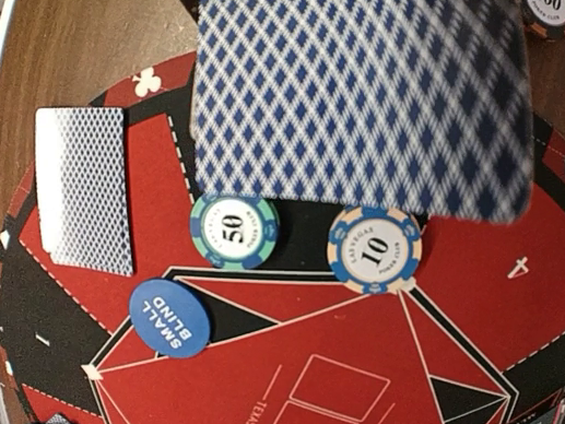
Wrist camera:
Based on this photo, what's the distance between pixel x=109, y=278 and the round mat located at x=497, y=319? 8.3 in.
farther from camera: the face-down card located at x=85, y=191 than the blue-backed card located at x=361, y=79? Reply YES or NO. YES.
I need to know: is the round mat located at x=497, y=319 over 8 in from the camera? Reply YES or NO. NO.
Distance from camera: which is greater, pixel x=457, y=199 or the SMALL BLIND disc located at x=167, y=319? The SMALL BLIND disc located at x=167, y=319.
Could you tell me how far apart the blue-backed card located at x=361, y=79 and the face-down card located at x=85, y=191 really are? 6.9 in.
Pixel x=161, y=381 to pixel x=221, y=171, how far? 7.4 in.
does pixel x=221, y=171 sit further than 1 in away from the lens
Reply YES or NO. YES.
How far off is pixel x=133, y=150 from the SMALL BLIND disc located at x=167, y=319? 3.5 in.
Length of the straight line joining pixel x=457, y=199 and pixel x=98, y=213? 7.2 in.
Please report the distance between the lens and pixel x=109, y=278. 7.5 in.
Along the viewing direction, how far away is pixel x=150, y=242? 7.1 in.
